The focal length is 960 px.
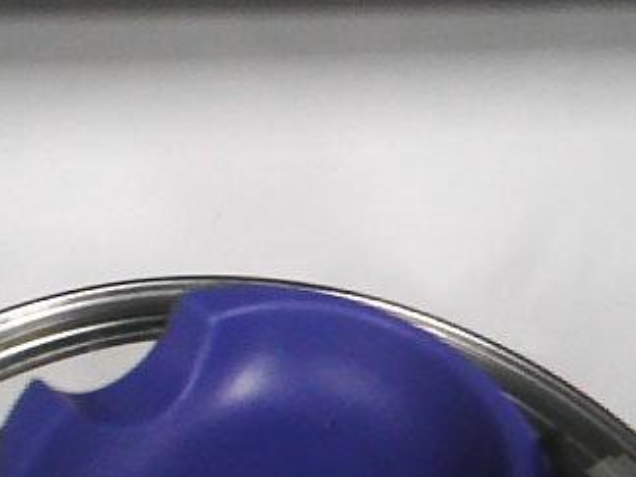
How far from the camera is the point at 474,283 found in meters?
0.458

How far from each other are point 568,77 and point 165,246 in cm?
19.1

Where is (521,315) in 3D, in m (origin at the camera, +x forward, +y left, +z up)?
(0.475, -0.098, -0.037)

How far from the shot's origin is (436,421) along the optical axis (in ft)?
0.376

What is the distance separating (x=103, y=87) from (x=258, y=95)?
0.062 m

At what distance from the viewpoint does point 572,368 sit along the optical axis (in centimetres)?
50.0

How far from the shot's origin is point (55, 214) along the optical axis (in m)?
0.380

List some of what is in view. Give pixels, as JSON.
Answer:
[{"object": "glass lid", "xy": [140, 336]}]

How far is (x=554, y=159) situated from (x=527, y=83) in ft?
0.134

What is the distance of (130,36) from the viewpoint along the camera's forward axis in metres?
0.362

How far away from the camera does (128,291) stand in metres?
0.182

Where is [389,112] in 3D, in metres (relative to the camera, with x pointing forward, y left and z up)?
(0.411, -0.030, 0.053)

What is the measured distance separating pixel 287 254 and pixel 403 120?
2.99 inches

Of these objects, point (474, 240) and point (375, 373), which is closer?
point (375, 373)

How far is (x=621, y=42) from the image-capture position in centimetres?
43.4

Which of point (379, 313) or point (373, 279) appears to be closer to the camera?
point (379, 313)

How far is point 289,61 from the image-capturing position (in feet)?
1.273
